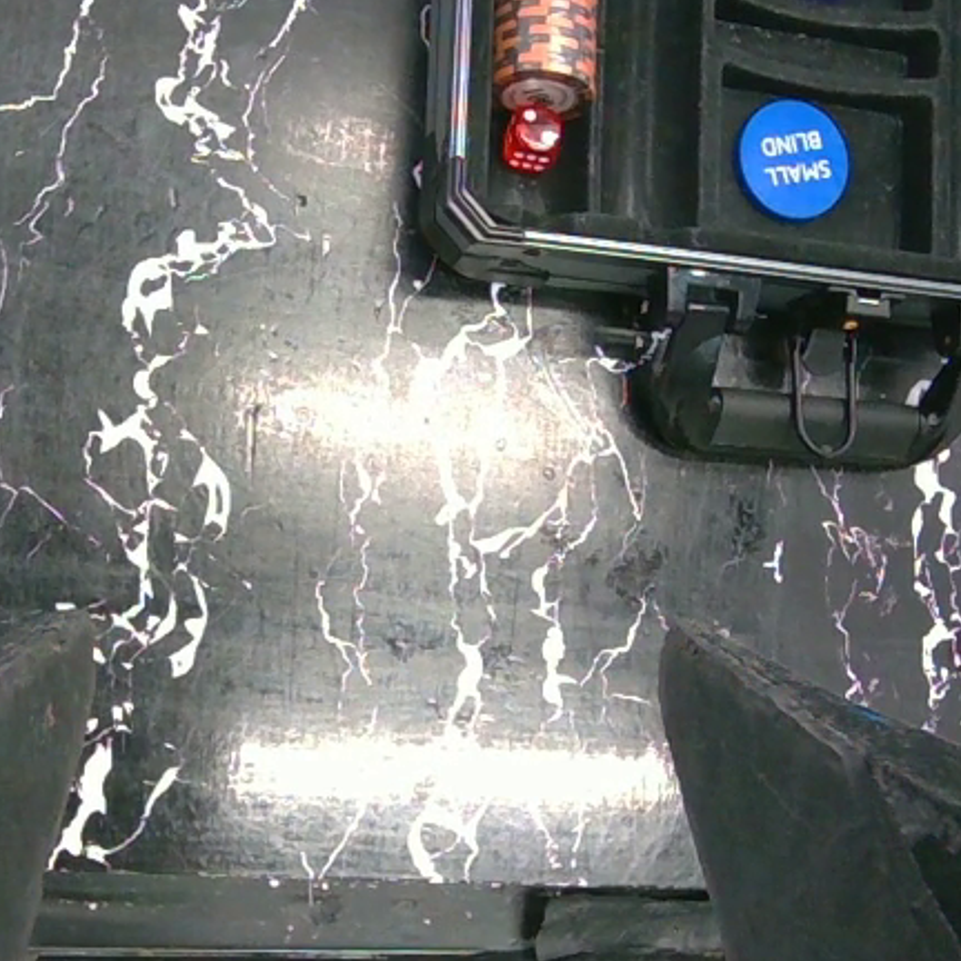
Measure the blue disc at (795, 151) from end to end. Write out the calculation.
True span ≈ 4.8 cm
Edges: (795, 101), (795, 219)
Span in the image = 219 − 101 = 118 px
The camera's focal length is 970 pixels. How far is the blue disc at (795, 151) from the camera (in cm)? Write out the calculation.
Distance from the camera = focal length × true span ÷ span in the image = 970 × 4.8 ÷ 118 = 39.5 cm
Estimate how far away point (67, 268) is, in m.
0.34
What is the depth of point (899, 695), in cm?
39.8
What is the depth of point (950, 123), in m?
0.39
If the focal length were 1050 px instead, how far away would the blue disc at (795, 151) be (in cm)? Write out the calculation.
Distance from the camera = focal length × true span ÷ span in the image = 1050 × 4.8 ÷ 118 = 42.7 cm
